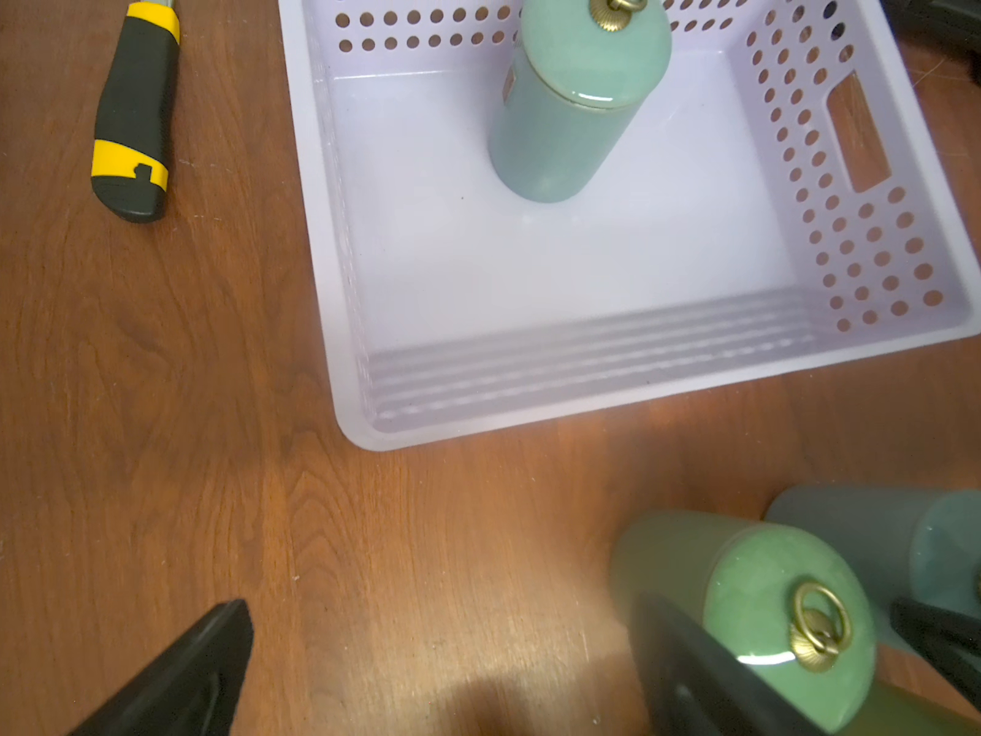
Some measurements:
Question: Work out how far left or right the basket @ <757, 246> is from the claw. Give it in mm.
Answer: Estimate: 226 mm to the right.

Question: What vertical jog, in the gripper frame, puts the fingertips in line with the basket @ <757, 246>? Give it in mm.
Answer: The TCP, moving up or down in the gripper's frame to center on the basket @ <757, 246>, needs to go 31 mm up.

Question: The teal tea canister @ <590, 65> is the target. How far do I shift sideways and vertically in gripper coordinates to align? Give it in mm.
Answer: Shift 71 mm to the right and 124 mm up.

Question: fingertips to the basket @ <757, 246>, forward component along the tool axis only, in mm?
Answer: About 242 mm.

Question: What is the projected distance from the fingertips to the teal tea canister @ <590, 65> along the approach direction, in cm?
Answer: About 18.3 cm, forward only.

